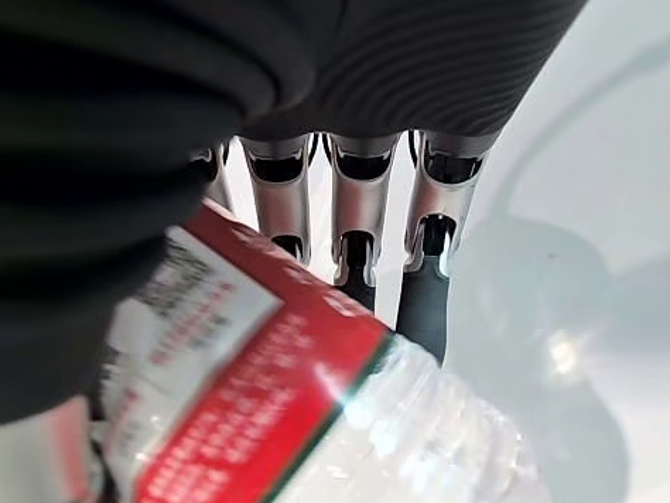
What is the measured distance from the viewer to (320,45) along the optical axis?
0.05 meters

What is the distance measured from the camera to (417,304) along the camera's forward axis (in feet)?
0.42

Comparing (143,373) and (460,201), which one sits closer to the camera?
(143,373)

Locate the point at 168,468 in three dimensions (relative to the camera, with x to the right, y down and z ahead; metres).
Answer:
(-0.026, 0.033, 0.064)

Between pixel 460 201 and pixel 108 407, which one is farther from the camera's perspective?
pixel 460 201

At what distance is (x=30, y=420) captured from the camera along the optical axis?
0.06m

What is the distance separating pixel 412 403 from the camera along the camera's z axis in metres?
0.07

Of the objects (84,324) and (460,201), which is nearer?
(84,324)

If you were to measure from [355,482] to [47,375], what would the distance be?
0.05m

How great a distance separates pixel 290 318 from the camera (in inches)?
2.70

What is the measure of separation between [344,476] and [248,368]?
0.071 feet

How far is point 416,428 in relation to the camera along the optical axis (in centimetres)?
6.5

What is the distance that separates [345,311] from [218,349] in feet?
0.07

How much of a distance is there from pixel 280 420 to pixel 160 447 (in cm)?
2.2

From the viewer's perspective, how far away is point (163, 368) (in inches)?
2.62

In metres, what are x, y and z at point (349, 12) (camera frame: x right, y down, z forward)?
(0.002, -0.027, 0.050)

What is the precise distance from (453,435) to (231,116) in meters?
0.06

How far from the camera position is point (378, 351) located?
0.07m

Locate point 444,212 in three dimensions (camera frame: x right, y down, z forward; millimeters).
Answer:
(30, -11, 120)

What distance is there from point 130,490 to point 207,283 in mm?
36

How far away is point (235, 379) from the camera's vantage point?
6.2cm
